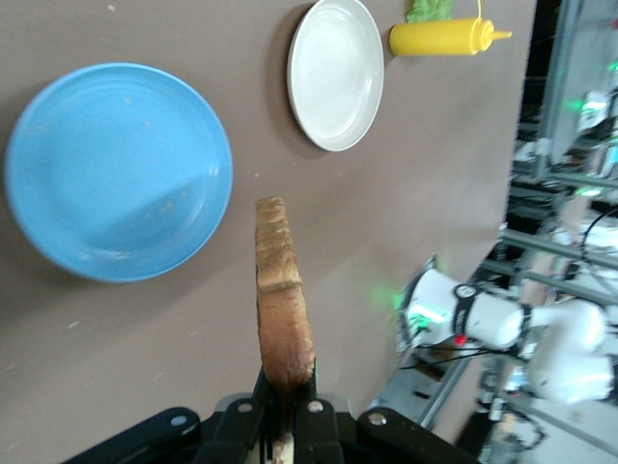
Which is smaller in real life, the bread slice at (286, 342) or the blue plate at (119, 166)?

the bread slice

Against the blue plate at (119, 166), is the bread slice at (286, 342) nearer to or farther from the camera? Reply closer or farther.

closer

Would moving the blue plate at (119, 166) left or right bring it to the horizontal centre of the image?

right

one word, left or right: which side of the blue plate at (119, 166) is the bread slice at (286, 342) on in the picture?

right

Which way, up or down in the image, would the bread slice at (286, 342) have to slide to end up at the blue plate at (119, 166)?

up

